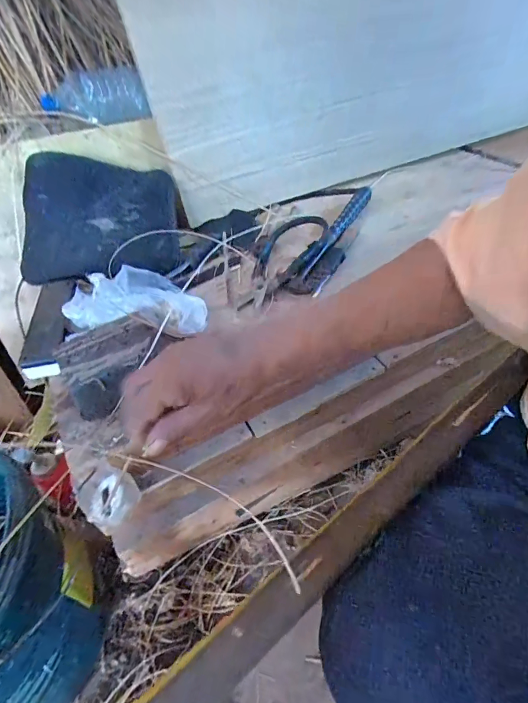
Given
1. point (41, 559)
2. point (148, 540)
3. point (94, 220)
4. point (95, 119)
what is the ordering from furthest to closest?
1. point (95, 119)
2. point (94, 220)
3. point (148, 540)
4. point (41, 559)

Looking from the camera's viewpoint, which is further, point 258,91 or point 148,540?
point 258,91

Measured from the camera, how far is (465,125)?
2.709 feet

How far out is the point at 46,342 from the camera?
0.48 meters

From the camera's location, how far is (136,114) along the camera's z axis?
2.219 ft

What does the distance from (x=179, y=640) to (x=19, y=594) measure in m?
0.27

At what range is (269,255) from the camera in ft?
2.01

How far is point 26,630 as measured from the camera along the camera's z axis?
0.36 meters

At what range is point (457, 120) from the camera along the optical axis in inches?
31.44

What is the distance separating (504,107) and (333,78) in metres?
0.48

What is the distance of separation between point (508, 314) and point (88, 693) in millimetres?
677

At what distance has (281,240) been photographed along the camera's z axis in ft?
2.11

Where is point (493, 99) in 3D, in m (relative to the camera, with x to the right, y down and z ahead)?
(0.465, -0.510, 0.784)

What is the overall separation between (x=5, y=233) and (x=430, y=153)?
0.87 meters

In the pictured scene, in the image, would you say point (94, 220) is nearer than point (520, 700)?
No

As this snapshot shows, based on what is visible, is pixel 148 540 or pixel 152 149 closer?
pixel 148 540

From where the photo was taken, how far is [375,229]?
66.1 cm

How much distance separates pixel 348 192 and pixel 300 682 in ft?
2.63

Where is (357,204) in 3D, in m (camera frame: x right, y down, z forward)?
(0.163, -0.256, 0.673)

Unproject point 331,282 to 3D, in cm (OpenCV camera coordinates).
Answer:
(9.9, -10.1, 56.7)

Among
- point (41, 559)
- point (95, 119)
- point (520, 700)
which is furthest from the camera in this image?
point (95, 119)

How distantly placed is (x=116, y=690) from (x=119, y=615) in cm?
8.9

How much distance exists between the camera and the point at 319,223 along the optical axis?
64.0 cm
